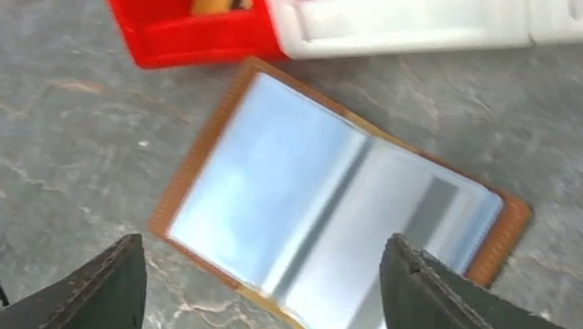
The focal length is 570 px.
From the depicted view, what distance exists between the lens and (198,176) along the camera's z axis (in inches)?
11.08

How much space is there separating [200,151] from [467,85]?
0.434ft

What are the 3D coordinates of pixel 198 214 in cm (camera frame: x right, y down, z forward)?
(-4.7, 2.6, 29.0)

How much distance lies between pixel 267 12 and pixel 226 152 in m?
0.074

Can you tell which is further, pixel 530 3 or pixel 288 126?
pixel 288 126

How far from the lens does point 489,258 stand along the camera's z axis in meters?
0.234

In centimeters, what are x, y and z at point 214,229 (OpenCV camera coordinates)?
(-3.9, 3.3, 28.7)

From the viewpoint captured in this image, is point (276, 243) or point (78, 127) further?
point (78, 127)

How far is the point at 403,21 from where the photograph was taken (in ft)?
0.841

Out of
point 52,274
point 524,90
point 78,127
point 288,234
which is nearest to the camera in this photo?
point 524,90

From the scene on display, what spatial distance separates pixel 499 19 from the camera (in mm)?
232

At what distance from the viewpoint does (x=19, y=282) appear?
0.416 m

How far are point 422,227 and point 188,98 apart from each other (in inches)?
7.62

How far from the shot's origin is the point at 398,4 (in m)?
0.254

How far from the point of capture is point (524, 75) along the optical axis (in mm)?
257

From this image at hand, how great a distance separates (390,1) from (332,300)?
0.136m

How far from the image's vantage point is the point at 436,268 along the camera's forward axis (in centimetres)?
11.6

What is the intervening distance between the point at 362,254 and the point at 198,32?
0.522ft

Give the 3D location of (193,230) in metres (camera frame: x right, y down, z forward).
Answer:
(-0.050, 0.034, 0.289)

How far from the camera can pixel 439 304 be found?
0.099m

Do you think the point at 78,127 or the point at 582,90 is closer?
the point at 582,90

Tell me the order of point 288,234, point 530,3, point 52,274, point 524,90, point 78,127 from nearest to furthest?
point 530,3, point 524,90, point 288,234, point 52,274, point 78,127

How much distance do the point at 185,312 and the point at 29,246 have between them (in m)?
0.174
